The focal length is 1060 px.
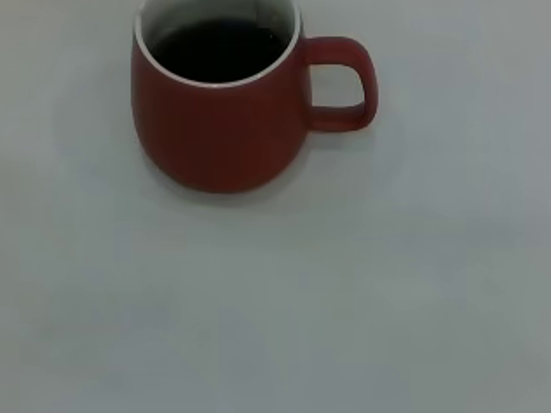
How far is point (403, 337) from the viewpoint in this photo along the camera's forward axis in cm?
53.5

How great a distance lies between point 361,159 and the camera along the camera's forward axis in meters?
0.594

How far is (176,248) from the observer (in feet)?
1.833

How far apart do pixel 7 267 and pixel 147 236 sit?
7.5cm

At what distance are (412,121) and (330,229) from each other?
0.087m

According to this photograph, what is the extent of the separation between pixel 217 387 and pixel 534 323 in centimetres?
16.4

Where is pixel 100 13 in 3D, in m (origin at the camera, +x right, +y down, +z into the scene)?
(-0.105, -0.116, 0.646)

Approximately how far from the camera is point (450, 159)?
59.6 centimetres

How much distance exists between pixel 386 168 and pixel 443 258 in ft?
0.208

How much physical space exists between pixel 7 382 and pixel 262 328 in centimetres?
12.9

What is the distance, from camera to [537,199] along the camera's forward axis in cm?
58.3

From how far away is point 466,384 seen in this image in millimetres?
522

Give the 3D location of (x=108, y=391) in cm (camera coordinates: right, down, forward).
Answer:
(-8.2, 9.1, 51.3)

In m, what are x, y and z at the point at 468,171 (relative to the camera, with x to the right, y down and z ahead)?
(0.106, -0.019, 0.592)

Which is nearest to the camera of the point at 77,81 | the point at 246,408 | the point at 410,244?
the point at 246,408

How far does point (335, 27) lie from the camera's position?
2.119ft

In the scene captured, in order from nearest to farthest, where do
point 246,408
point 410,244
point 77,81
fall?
point 246,408, point 410,244, point 77,81

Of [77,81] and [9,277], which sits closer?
[9,277]

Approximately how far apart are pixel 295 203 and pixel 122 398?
0.473 ft

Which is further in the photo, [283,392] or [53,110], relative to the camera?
[53,110]

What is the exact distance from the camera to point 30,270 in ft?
1.800

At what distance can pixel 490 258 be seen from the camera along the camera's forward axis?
562 mm

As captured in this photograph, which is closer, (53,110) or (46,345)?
(46,345)
